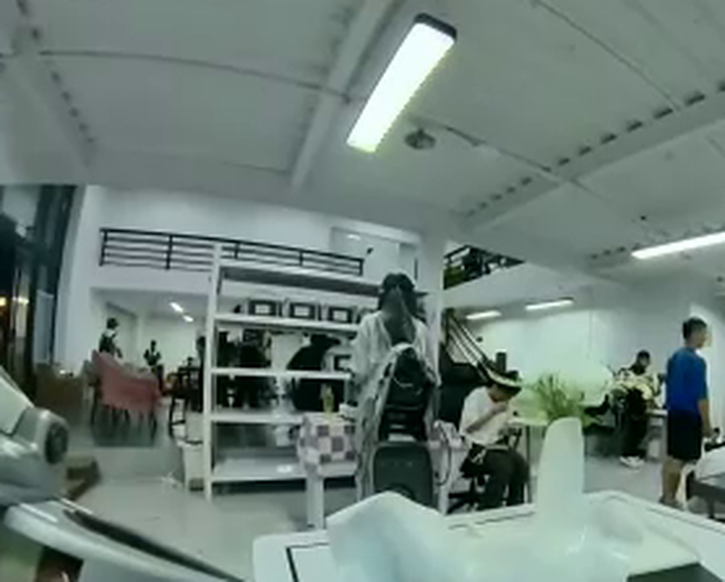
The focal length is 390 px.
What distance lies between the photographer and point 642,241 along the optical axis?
4.015m

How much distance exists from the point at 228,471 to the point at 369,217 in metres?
2.683

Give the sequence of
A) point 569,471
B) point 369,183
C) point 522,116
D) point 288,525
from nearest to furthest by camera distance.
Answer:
point 569,471 → point 288,525 → point 522,116 → point 369,183

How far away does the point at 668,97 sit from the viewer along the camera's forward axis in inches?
76.20

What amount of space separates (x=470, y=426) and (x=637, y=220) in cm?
295.6

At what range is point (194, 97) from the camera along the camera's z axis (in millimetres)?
2825

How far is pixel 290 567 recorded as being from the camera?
1.367ft

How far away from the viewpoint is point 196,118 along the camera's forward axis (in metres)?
3.092

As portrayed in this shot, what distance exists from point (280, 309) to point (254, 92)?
164.2cm

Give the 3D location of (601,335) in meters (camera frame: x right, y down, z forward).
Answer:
(3.010, 0.448, 4.403)

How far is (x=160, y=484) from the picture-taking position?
302.7 cm

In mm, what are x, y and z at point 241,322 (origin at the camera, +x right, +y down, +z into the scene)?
(-990, 230, 3297)

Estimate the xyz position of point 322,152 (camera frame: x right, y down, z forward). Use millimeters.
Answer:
(-359, -1164, 3468)

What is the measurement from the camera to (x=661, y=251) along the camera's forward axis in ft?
10.538

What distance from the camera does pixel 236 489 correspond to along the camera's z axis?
2.992 metres

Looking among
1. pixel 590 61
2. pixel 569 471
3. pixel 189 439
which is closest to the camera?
pixel 569 471

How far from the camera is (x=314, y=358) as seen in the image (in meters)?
3.626

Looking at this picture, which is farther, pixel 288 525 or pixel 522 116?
pixel 522 116

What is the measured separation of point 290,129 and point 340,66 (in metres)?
1.089

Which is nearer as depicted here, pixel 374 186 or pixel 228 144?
pixel 228 144

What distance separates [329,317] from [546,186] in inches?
85.99

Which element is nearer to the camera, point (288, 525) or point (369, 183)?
point (288, 525)

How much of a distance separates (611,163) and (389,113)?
5.262 ft
